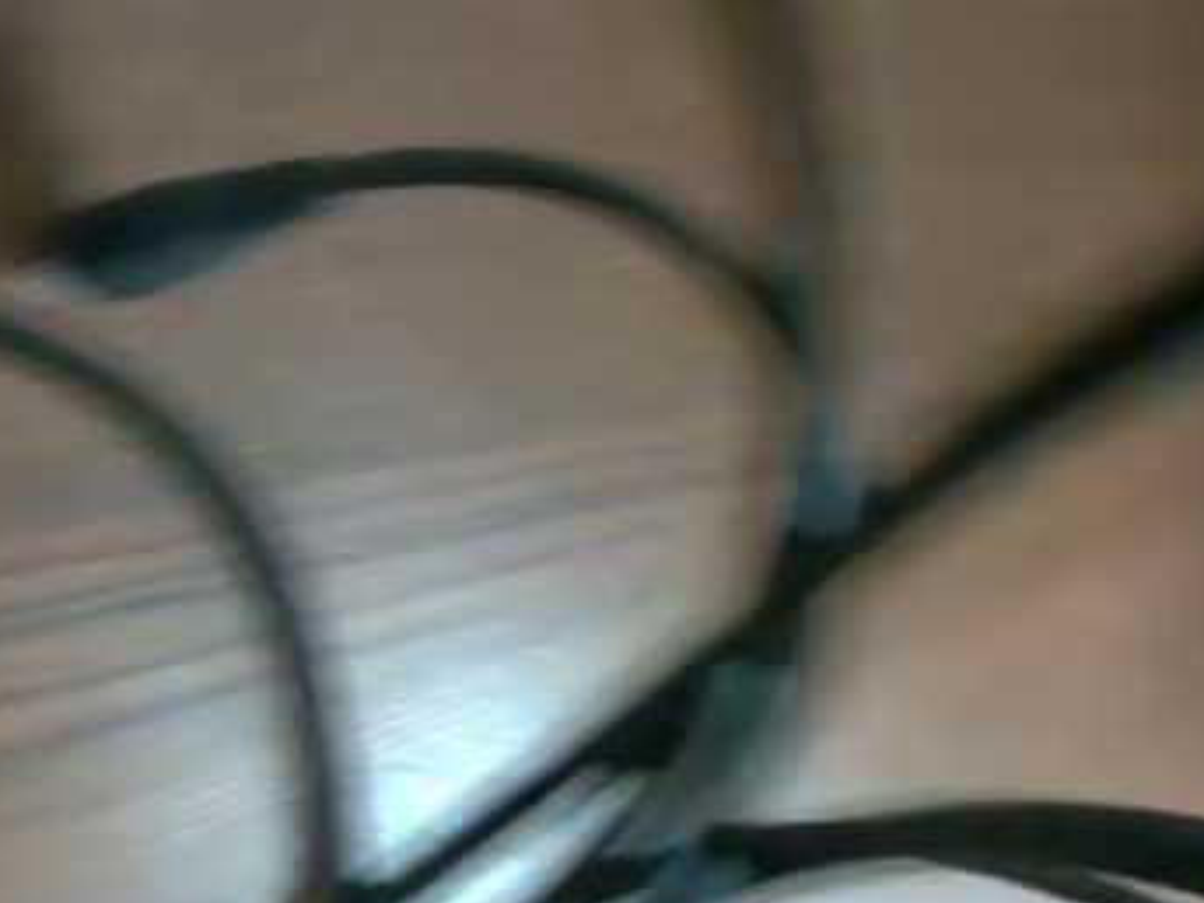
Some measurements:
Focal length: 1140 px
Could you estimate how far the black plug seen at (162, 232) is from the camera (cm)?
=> 20.2
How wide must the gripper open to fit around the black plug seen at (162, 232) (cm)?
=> 1.7
